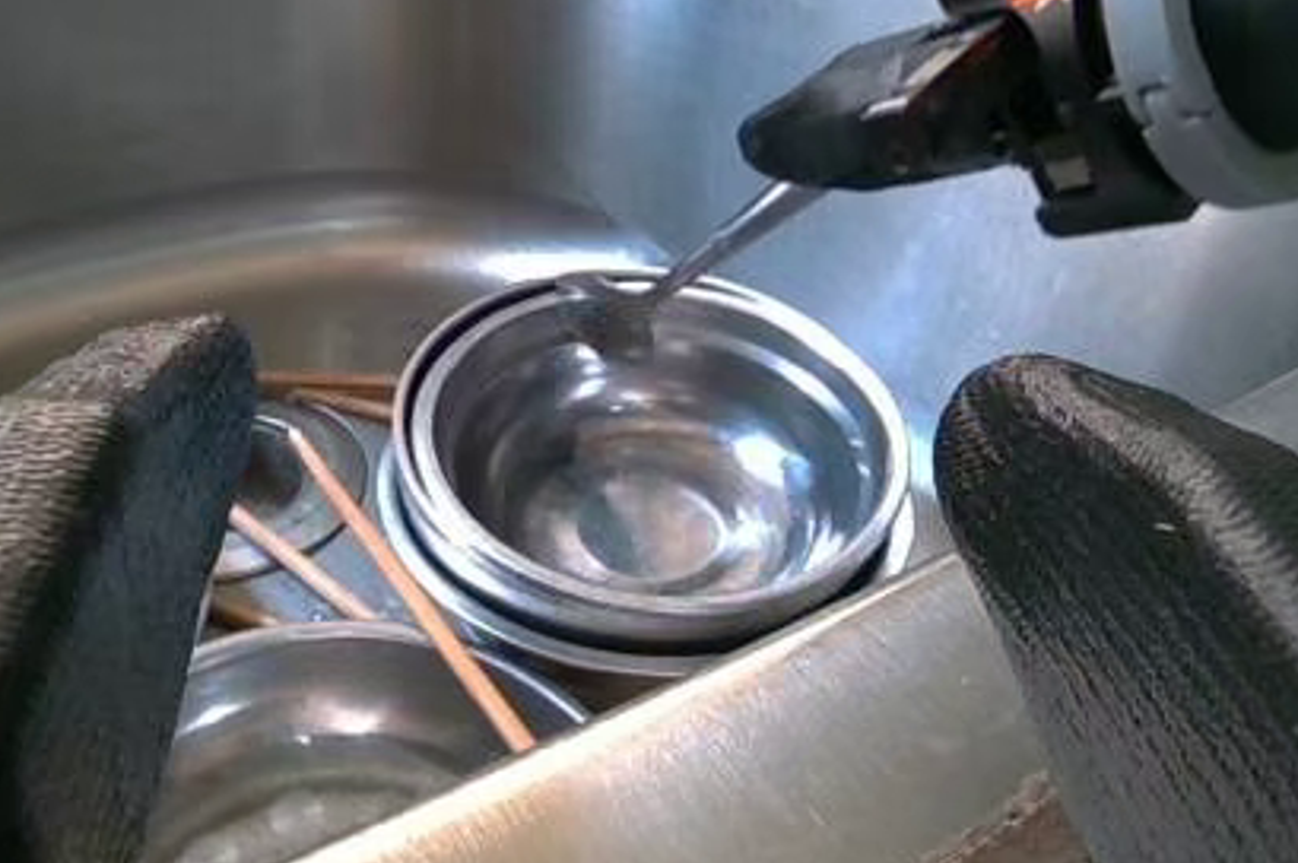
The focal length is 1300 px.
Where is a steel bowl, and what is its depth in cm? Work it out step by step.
Position in the image: (683, 490)
Edge pixels: (398, 464), (906, 464)
Span in pixels = 906 - 398 = 508 px
True span ≈ 14.5 cm
Distance from the camera = focal length · true span / span in pixels = 1300 · 14.5 / 508 = 37.1 cm
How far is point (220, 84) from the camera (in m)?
0.531
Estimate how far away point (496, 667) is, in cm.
32.8
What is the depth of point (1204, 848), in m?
0.067
